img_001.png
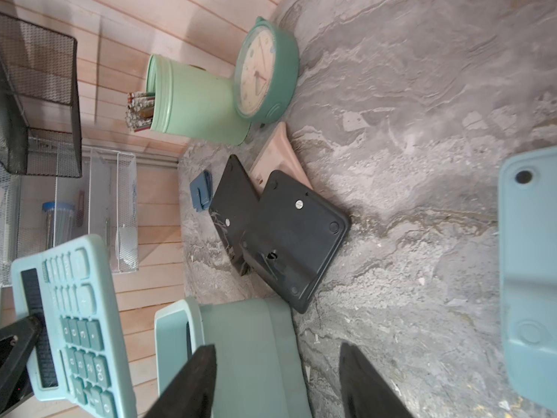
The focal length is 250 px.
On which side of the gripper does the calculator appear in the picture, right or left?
left
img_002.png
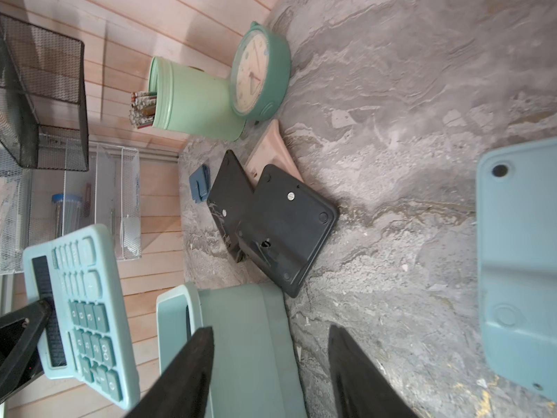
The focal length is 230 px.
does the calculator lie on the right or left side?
left
